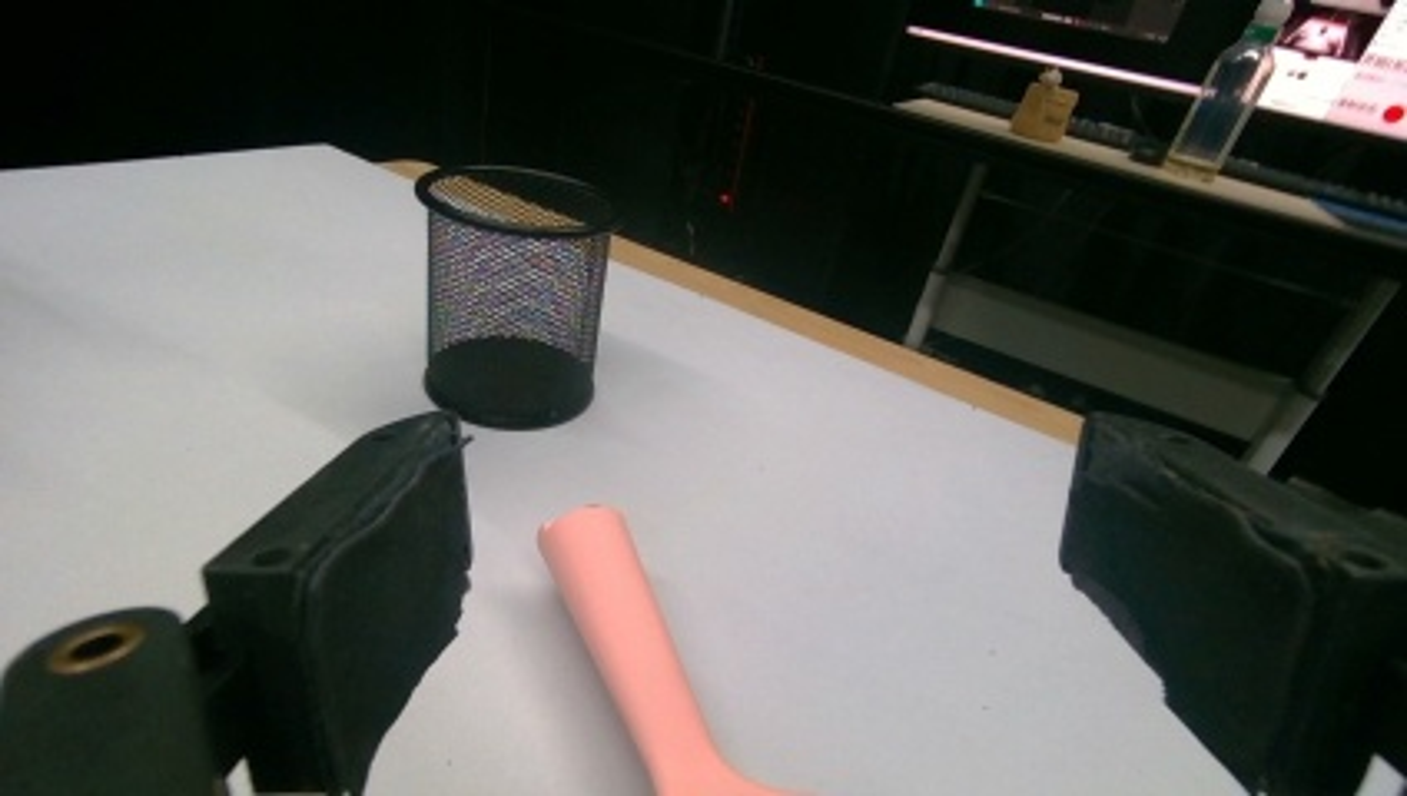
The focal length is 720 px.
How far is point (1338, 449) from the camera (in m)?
1.531
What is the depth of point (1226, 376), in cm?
153.2
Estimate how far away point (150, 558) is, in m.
0.233
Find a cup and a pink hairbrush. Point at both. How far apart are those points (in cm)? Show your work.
Cup: pixel (525, 339), depth ≈ 31.5 cm
Pink hairbrush: pixel (582, 538), depth ≈ 22.6 cm
Difference in the image plane ≈ 8.0 cm
Depth difference = 31.5 − 22.6 = 8.9 cm
Distance = √(difference in the image plane² + depth difference²) = √(8.0² + 8.9²) = 12.0 cm
